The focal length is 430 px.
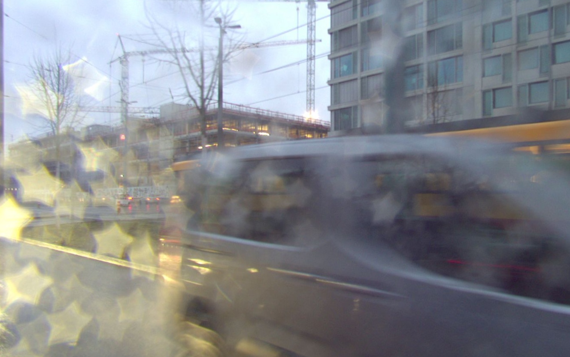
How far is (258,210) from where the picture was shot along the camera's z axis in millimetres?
2646

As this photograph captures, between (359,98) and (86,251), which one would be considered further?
(359,98)

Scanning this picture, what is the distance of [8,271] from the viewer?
9020 mm

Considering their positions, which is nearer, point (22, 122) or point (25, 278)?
point (25, 278)

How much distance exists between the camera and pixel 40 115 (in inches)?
687

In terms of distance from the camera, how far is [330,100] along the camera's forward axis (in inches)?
2051

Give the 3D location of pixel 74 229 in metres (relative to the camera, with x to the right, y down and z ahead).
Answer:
(-8.68, 2.04, 18.74)

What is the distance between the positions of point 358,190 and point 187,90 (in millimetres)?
8562

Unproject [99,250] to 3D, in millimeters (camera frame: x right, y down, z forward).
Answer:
(-4354, 1677, 10639)

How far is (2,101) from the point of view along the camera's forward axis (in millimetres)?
21272

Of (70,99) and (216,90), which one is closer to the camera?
(216,90)

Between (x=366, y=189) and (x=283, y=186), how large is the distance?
0.81m

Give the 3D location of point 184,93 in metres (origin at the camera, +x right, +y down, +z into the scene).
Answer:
(-2.16, -1.79, 9.66)

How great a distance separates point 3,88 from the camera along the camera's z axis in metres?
21.3

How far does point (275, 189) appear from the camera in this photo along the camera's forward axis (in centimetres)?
264

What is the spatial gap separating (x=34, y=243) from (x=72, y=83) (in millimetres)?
6728

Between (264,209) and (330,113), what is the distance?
1978 inches

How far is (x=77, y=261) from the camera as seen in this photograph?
32.9 feet

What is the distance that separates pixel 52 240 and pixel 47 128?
232 inches

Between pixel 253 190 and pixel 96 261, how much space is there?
318 inches

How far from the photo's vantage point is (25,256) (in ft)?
36.0

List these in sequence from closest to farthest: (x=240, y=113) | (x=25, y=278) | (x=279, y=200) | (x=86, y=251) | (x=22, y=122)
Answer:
(x=279, y=200)
(x=25, y=278)
(x=86, y=251)
(x=22, y=122)
(x=240, y=113)

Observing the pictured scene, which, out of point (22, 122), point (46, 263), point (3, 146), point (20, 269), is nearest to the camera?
point (20, 269)
